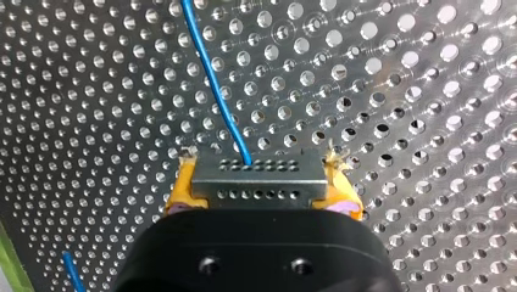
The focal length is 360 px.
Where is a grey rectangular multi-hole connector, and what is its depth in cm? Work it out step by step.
Pixel: (282, 183)
Edge pixels: (193, 185), (326, 178)
Size in pixels = √((326 − 193)² + (185 − 178)²) = 133 px
Real size ≈ 4.2 cm
Depth = focal length × real size / size in pixels = 360 × 4.2 / 133 = 11.4 cm
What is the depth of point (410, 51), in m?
0.207
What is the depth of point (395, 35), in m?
0.206
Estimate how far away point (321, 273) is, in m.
0.071
